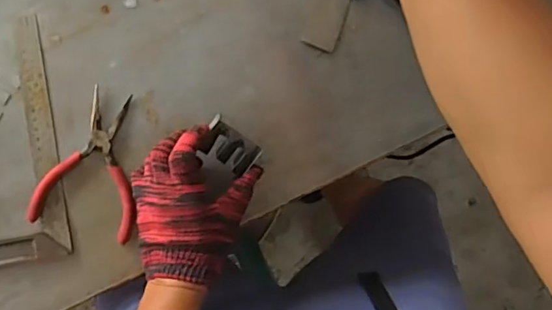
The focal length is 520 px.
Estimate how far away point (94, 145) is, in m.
0.520
